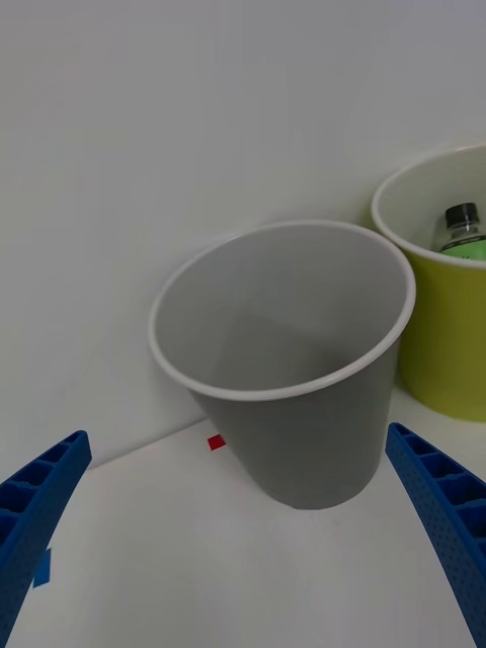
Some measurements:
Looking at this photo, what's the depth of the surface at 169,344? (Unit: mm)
346
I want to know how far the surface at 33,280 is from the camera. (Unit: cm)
35.1
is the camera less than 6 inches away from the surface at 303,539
Nope
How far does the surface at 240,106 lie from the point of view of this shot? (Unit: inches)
12.9
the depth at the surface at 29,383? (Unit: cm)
40.7
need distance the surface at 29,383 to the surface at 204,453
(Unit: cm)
21.7
